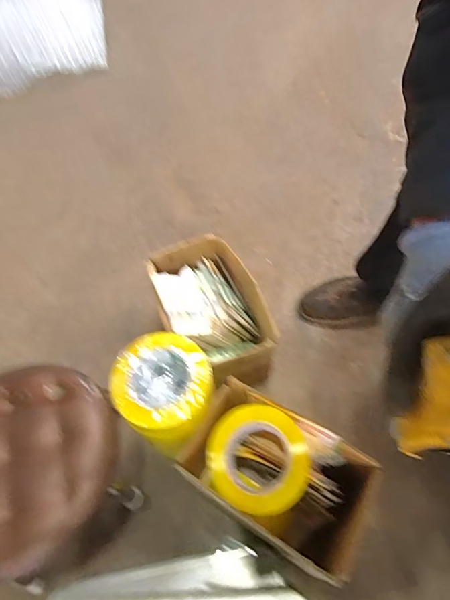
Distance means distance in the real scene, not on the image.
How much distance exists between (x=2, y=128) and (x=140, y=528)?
4.301ft

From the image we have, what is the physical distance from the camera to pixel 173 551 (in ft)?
2.044

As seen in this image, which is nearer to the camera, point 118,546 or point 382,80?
point 118,546

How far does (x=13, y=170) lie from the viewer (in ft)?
3.792

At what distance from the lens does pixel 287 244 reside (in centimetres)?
97.7

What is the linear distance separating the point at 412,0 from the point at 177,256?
1.808m

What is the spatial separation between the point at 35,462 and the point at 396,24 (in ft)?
6.562

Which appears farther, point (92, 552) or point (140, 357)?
point (92, 552)

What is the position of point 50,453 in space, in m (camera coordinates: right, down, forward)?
(-0.251, 0.220, 0.542)

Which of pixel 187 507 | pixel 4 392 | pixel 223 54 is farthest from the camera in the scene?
pixel 223 54

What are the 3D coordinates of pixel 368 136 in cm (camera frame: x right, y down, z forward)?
(46.7, -53.0, 122.4)

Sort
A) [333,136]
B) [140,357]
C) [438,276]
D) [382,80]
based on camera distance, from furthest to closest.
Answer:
[382,80], [333,136], [140,357], [438,276]

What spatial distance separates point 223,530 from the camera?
24.94 inches

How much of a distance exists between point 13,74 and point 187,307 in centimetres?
152.3

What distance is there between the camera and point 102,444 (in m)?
0.564

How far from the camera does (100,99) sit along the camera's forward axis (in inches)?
54.88

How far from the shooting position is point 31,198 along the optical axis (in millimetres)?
1079

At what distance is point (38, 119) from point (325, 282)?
1101 mm

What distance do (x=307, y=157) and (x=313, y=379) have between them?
0.726m

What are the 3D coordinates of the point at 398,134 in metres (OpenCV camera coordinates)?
(0.557, -0.533, 1.212)

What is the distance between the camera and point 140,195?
44.12 inches

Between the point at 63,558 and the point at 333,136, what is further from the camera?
the point at 333,136

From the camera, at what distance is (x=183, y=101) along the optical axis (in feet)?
5.002
